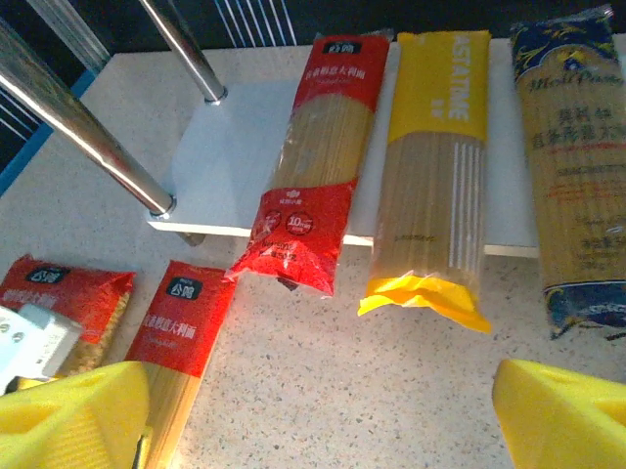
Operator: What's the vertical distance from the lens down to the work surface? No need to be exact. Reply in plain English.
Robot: The camera is at 33 centimetres.
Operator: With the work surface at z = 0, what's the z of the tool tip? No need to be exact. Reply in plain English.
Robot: The drop is 24 centimetres.
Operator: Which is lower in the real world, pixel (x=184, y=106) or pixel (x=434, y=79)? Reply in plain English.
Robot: Pixel (x=184, y=106) is lower.
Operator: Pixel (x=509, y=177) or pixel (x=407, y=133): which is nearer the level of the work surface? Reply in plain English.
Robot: It's pixel (x=509, y=177).
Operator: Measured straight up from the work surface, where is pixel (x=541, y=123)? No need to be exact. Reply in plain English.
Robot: It's 9 centimetres up.
